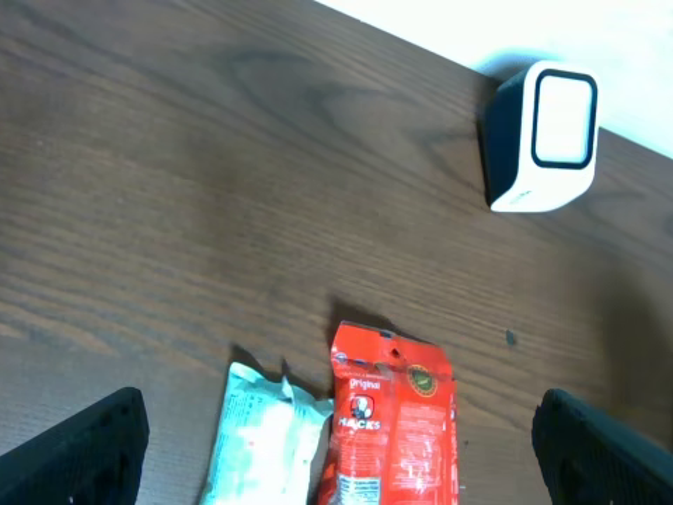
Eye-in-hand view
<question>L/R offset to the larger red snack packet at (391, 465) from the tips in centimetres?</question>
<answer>right by 4.1</answer>
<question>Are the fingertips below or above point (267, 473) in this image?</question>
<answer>above</answer>
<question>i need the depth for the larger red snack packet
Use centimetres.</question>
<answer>33.3</answer>
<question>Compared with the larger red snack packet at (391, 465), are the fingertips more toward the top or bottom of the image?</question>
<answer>top</answer>
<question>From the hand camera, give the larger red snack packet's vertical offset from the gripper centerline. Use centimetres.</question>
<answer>down by 21.4</answer>
